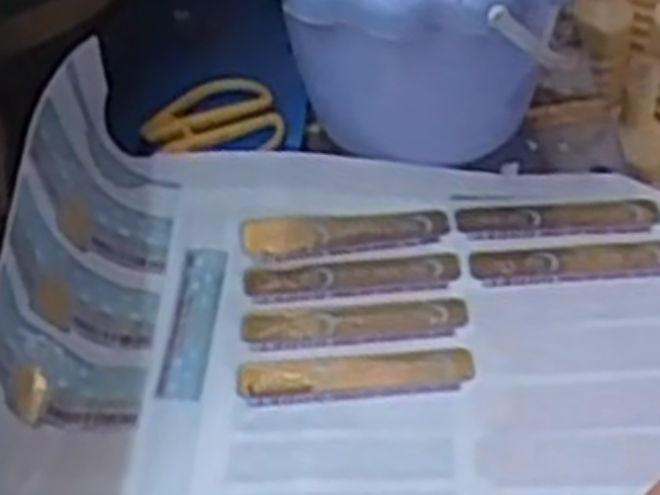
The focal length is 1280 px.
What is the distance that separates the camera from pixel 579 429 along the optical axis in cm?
49.2

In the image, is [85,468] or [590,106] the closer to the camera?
[85,468]

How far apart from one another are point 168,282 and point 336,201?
0.283 feet

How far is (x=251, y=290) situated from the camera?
55.9 centimetres

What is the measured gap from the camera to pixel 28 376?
0.495 meters

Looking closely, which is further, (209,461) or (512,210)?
(512,210)

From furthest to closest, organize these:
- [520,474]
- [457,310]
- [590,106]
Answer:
[590,106], [457,310], [520,474]

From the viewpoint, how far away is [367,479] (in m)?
0.480

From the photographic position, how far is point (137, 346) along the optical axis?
0.537 m

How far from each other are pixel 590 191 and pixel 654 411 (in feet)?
0.448

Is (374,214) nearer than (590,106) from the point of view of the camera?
Yes

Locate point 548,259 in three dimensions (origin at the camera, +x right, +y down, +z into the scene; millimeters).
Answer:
(97, 5, 561)

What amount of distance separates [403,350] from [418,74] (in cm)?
12.0

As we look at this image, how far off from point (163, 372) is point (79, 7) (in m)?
0.193

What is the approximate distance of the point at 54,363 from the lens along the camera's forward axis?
1.680ft

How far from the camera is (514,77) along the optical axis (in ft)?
1.864

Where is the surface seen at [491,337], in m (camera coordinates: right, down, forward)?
(0.067, 0.037, 0.530)

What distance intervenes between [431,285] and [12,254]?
17.6 cm

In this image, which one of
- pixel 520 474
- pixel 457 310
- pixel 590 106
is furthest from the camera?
pixel 590 106

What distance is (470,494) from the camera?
47.0 cm

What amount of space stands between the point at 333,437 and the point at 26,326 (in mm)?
125

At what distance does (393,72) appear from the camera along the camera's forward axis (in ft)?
1.802

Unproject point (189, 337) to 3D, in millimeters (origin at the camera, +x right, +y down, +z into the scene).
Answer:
(-57, 37, 538)
